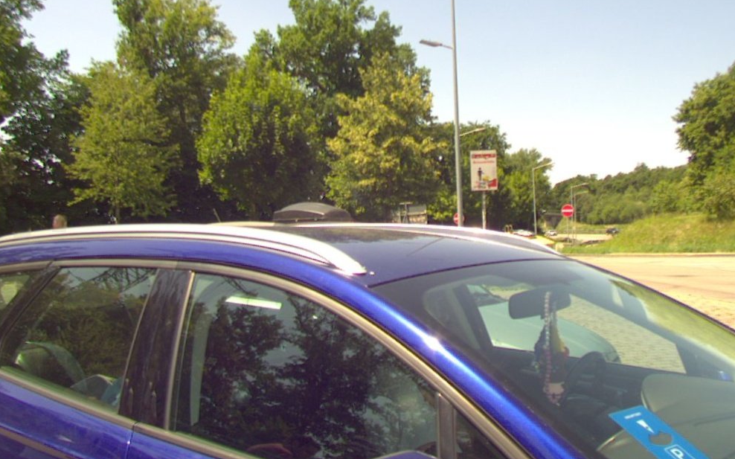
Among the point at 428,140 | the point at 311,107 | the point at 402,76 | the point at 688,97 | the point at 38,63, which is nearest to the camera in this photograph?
the point at 428,140

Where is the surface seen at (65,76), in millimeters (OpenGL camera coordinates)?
(-17661, 8637, -42679)

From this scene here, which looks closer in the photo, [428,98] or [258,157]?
[428,98]

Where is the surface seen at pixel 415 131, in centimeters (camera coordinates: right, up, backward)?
(157, 314, -2452)

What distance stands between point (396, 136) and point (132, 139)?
14.1 metres

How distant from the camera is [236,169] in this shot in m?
34.9

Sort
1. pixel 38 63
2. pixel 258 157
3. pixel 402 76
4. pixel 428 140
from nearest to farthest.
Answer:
pixel 428 140 → pixel 402 76 → pixel 258 157 → pixel 38 63

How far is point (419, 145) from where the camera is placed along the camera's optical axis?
81.9 ft

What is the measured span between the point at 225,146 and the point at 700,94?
31.4 meters

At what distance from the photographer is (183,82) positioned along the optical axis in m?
46.4

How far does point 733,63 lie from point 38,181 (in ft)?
142

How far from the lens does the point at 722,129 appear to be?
46.6 meters

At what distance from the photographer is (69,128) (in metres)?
39.7

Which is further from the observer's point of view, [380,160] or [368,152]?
[380,160]

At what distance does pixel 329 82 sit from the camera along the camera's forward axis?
71497 mm

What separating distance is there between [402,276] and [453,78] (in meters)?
25.5

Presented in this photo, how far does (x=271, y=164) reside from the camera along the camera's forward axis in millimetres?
34550

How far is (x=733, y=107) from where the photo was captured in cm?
4659

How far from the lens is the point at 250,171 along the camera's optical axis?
34580mm

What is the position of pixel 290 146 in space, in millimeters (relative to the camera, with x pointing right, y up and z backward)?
(-3736, 3876, -35526)

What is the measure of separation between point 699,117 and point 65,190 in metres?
38.8

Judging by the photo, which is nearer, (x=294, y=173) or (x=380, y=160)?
(x=380, y=160)

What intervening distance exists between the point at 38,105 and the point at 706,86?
42434 millimetres
